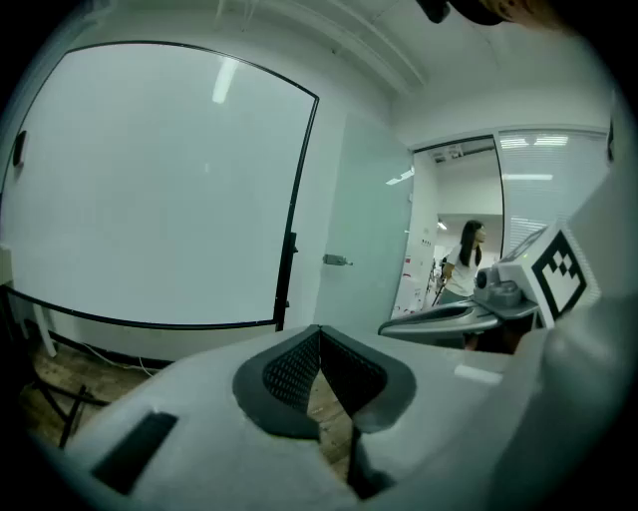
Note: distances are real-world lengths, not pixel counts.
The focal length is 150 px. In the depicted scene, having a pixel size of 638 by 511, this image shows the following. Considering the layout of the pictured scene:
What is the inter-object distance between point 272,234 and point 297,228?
537mm

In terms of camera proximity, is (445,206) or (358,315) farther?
(445,206)

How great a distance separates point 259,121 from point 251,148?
100 mm

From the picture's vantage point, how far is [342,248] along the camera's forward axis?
3.666 ft

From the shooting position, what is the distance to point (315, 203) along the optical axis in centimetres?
100.8

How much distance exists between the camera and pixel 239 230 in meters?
0.389

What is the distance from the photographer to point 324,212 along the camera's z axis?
1048 millimetres

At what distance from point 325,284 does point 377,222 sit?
26.51 inches

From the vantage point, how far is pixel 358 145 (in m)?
1.074

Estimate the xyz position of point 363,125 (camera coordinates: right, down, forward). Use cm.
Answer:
(38.5, -114.9, 107.3)

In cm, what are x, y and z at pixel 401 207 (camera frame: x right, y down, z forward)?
(77.5, -45.0, 130.5)

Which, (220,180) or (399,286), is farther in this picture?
(399,286)

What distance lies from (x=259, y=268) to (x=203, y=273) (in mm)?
160

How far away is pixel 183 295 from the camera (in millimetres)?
317

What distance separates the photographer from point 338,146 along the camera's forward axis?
102.7 cm

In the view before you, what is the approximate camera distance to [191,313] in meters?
0.332

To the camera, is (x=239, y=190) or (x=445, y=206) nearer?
(x=239, y=190)

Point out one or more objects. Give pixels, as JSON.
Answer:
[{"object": "person", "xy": [467, 258]}]
